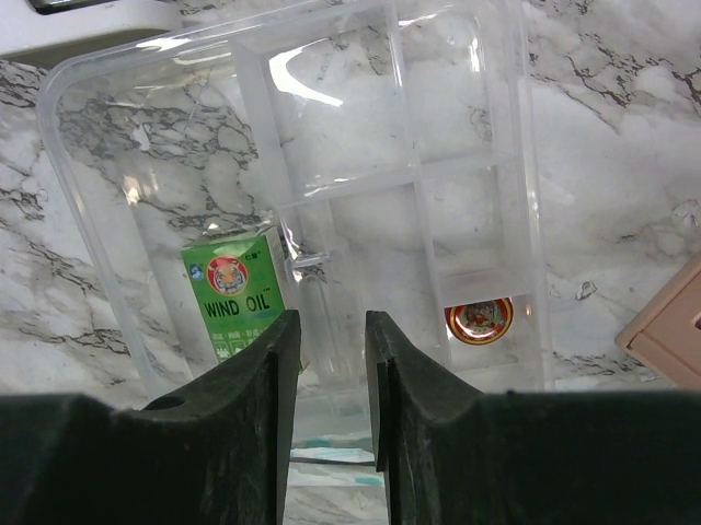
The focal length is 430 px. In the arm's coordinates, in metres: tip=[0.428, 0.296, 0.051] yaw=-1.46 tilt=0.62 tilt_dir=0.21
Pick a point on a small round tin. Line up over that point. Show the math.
Small round tin: at (478, 323)
Going straight down, the gripper lands at: (340, 290)
Gap right in the picture ≈ 0.054 m
Gap up in the picture ≈ -0.009 m
Picture right, in the arm's axes = (cos(yaw), sin(yaw)) = (cos(-1.46), sin(-1.46)) = (0.111, -0.994)
Picture up, in the arm's axes = (-sin(yaw), cos(yaw)) = (0.994, 0.111)
Move = gap right × picture right + gap up × picture up = 0.054 × (0.111, -0.994) + (-0.009) × (0.994, 0.111) = (-0.003, -0.055) m
New position = tip + move = (0.428, 0.296) + (-0.003, -0.055) = (0.425, 0.241) m
Distance to move = √((-0.003)² + (-0.055)²) = 0.055 m
Lined up before moving (within 0.02 m)? 0.055 ≥ 0.02, so no
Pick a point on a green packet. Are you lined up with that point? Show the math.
Green packet: at (237, 276)
Going straight down, the gripper lands at: (340, 290)
Gap right in the picture ≈ -0.035 m
Gap up in the picture ≈ 0.013 m
Picture right, in the arm's axes = (cos(yaw), sin(yaw)) = (cos(-1.46), sin(-1.46)) = (0.111, -0.994)
Picture up, in the arm's axes = (-sin(yaw), cos(yaw)) = (0.994, 0.111)
Move = gap right × picture right + gap up × picture up = -0.035 × (0.111, -0.994) + 0.013 × (0.994, 0.111) = (0.009, 0.036) m
New position = tip + move = (0.428, 0.296) + (0.009, 0.036) = (0.437, 0.332) m
Distance to move = √(0.009² + 0.036²) = 0.037 m
Lined up (within 0.02 m)? 0.037 ≥ 0.02, so no
